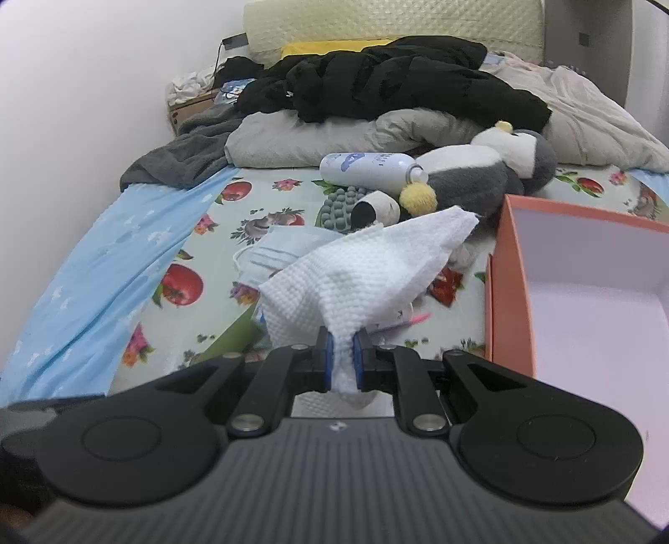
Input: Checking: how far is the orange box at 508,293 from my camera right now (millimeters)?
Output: Approximately 248 millimeters.
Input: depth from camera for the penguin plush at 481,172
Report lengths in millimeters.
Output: It's about 371 millimeters away.
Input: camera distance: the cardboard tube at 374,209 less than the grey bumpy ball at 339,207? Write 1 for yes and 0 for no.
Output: 1
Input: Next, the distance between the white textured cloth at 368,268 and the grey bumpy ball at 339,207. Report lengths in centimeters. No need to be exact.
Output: 31 centimeters or so.
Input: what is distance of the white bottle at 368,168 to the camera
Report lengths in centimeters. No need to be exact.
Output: The white bottle at 368,168 sits about 44 centimeters away.
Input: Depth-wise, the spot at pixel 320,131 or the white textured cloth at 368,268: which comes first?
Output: That would be the white textured cloth at 368,268.
